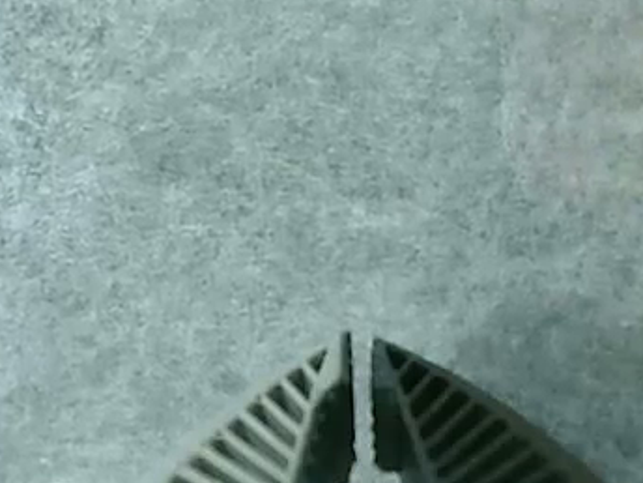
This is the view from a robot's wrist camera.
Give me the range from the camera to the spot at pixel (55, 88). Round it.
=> 8 in
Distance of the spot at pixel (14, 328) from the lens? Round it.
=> 8 in
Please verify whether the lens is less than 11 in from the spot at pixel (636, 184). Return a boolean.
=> true
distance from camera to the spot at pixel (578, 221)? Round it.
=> 6 in
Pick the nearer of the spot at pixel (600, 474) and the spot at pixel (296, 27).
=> the spot at pixel (600, 474)
